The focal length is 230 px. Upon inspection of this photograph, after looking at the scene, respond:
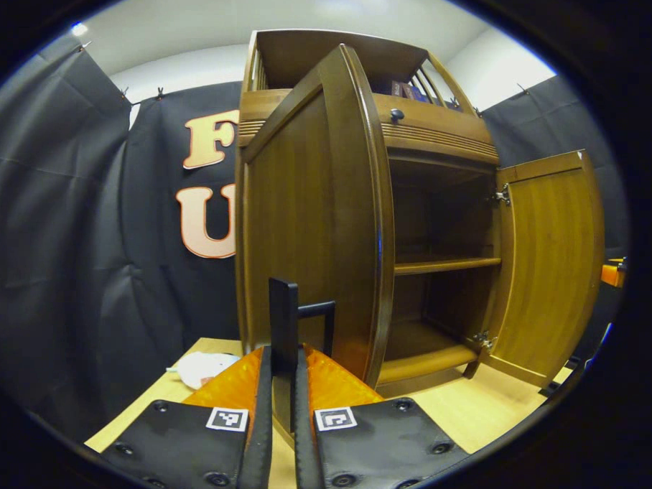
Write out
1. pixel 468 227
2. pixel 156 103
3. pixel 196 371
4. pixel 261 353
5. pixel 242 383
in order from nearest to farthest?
pixel 242 383 → pixel 261 353 → pixel 196 371 → pixel 468 227 → pixel 156 103

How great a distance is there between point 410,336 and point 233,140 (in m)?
1.040

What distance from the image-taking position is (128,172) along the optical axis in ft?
2.208

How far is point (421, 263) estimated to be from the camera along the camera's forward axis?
0.421 metres

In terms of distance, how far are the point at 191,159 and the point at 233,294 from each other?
2.185ft

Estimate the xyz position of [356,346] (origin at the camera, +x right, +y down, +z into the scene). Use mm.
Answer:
(21, 71, 129)

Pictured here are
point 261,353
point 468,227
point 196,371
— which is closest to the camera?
point 261,353

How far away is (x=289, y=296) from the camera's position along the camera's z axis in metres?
0.108

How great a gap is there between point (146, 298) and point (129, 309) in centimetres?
10.0

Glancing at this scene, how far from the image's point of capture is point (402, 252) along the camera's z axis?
2.506ft

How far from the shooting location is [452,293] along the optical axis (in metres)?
0.628

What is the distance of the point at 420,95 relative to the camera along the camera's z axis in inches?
23.98

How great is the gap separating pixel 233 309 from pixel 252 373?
0.850 m

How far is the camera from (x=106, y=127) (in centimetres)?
50.6

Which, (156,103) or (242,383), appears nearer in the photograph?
(242,383)

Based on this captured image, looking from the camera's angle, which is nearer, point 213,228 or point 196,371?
point 196,371

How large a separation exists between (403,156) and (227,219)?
66.0 centimetres

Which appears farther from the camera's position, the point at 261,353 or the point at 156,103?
the point at 156,103

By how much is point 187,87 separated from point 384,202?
1323mm

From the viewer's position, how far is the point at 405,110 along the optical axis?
1.239 feet

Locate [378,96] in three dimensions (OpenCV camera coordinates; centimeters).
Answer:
(12.5, -33.8, 37.2)

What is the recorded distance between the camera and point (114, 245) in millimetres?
620

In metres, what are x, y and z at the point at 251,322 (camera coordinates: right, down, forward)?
(-0.120, 0.150, 0.349)
